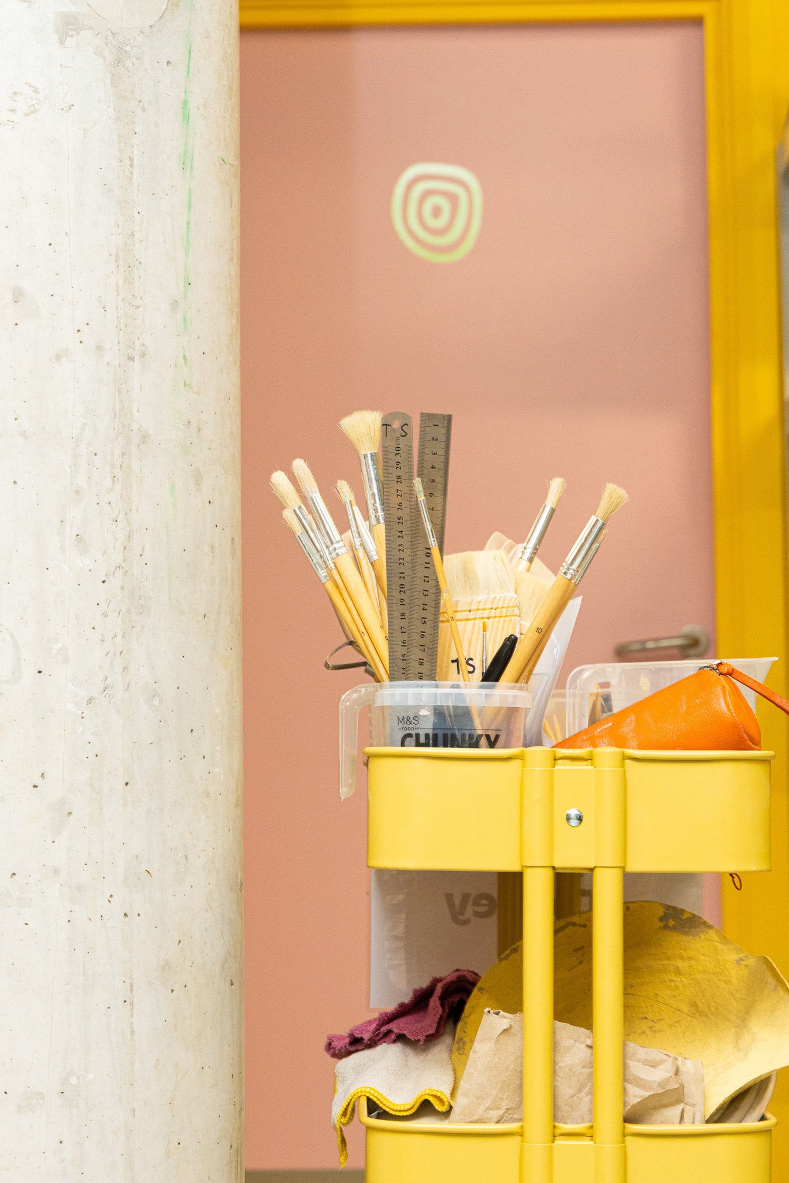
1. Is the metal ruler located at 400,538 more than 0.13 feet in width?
No.
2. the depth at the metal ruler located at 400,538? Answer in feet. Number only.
4.2
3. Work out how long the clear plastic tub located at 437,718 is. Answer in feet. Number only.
0.5
